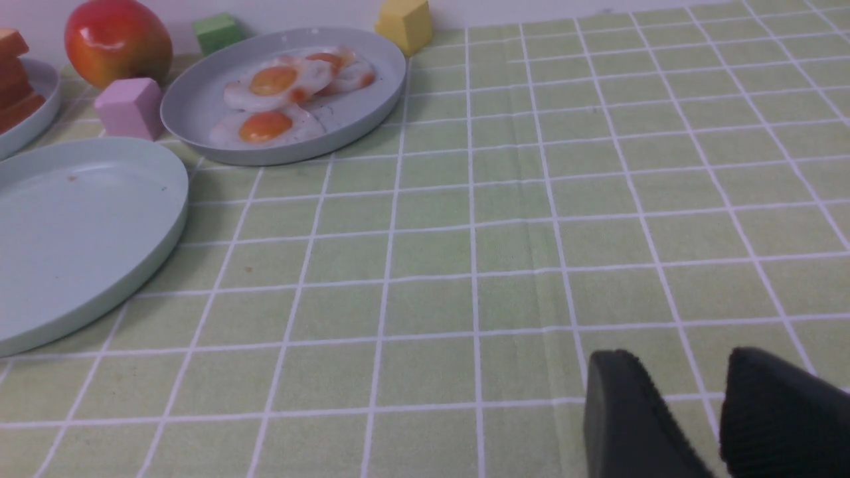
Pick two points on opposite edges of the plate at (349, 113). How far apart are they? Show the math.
Physical size ≈ 18.2 cm
Opposite edges: (162, 120), (404, 75)
Size in the image = √((404 - 162)² + (120 - 75)²) = 246 px
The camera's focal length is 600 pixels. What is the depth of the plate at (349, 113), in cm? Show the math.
Distance = focal length · physical size / size in the image = 600 · 18.2 / 246 = 44.4 cm
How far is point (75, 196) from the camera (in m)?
0.413
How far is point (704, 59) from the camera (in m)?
0.452
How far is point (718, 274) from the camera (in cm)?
29.9
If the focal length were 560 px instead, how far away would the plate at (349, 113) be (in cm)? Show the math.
Distance = focal length · physical size / size in the image = 560 · 18.2 / 246 = 41.4 cm
